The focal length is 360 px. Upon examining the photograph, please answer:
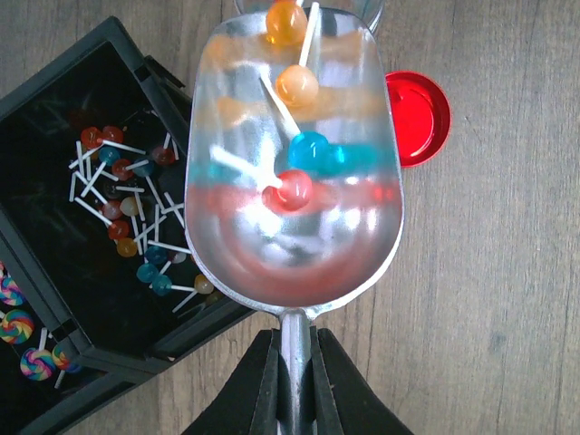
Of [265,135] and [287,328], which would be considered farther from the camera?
[265,135]

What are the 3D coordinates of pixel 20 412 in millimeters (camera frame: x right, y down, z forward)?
(-203, 142, 261)

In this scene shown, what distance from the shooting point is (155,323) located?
254mm

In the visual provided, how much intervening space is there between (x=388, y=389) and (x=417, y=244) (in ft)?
0.362

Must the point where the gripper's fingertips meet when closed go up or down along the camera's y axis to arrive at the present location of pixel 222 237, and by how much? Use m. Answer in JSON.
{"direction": "up", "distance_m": 0.030}

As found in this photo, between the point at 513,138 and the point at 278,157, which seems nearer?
the point at 278,157

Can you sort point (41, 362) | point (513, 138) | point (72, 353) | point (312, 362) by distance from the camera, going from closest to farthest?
1. point (312, 362)
2. point (72, 353)
3. point (513, 138)
4. point (41, 362)

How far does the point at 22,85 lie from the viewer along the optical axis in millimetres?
190

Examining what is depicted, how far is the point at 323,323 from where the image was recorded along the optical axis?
0.264 m

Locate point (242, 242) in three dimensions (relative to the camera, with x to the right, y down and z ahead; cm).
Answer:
(-1.4, 0.6, 9.9)

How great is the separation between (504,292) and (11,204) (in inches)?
12.67

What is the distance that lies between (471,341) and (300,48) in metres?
0.237

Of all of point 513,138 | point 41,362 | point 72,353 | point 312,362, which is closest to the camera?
point 312,362

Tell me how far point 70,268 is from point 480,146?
28.2 centimetres

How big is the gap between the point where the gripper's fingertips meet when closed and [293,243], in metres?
0.029

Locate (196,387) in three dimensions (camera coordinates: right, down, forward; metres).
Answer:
(-0.076, 0.129, 0.274)

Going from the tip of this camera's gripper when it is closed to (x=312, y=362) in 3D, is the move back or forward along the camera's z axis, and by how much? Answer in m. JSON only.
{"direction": "back", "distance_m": 0.019}

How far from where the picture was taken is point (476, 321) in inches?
10.07

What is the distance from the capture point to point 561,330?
25.2 centimetres

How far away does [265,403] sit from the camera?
61 mm

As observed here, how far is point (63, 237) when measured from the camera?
0.731ft

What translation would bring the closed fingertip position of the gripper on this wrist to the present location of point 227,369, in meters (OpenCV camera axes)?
(-0.052, 0.079, 0.176)

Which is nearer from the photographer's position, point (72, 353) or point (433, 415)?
point (72, 353)

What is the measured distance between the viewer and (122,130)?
26.1cm

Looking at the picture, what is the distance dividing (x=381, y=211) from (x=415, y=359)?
0.207 meters

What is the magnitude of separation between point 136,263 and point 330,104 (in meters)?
0.209

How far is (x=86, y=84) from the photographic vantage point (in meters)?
0.202
